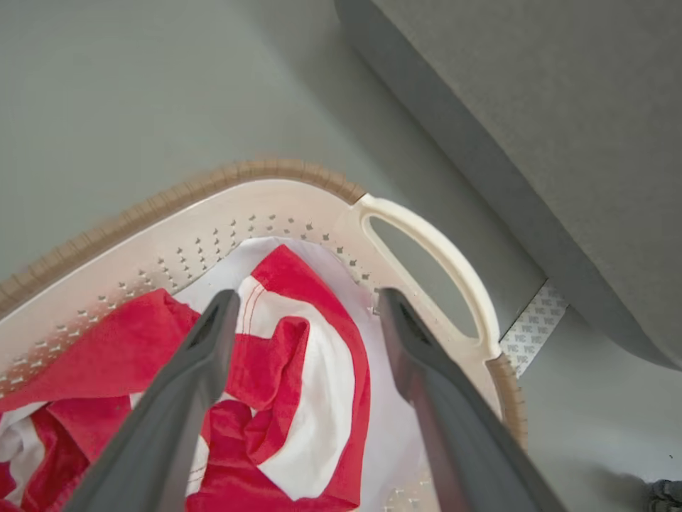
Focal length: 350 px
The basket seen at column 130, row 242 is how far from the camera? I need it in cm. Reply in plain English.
The depth at the basket seen at column 130, row 242 is 17.0 centimeters.
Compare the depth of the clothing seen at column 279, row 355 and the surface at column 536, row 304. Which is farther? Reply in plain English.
As for the clothing seen at column 279, row 355 and the surface at column 536, row 304, the farther away is the surface at column 536, row 304.
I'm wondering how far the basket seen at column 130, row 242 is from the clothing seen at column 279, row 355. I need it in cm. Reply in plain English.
The actual distance between the clothing seen at column 279, row 355 and the basket seen at column 130, row 242 is close to 9.9 centimeters.
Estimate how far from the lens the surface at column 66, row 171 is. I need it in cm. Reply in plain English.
The camera is separated from the surface at column 66, row 171 by 28.2 centimeters.
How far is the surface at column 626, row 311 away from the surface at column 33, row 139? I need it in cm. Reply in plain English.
A straight line from the surface at column 626, row 311 to the surface at column 33, row 139 would be 54.3 centimeters long.
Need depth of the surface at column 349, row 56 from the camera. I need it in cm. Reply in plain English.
The surface at column 349, row 56 appears at a camera distance of 43.6 centimeters.
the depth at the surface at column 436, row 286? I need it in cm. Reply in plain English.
The camera sees the surface at column 436, row 286 at a depth of 38.1 centimeters.
